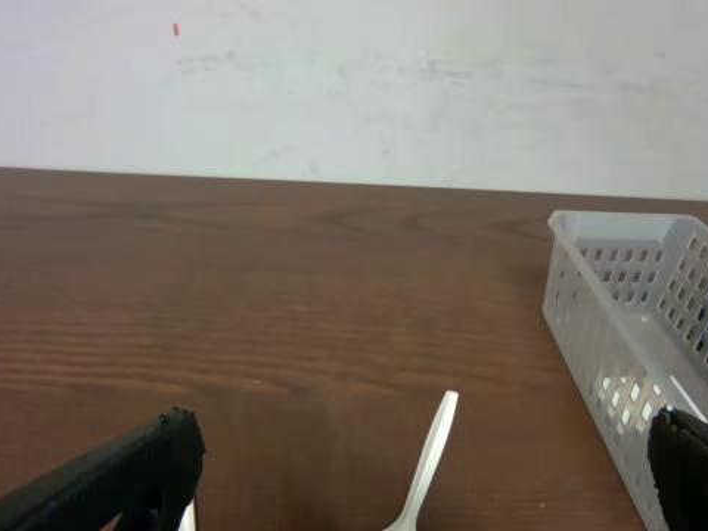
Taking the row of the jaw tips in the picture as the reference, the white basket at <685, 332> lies above it.
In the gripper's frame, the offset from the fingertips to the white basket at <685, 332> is 21.3 cm to the right, 14.5 cm down and 25.1 cm forward.
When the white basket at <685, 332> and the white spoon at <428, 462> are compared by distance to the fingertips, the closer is the white spoon.
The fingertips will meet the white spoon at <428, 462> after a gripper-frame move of 0.5 cm to the right, 15.6 cm down and 13.1 cm forward.
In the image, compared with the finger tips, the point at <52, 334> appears higher.
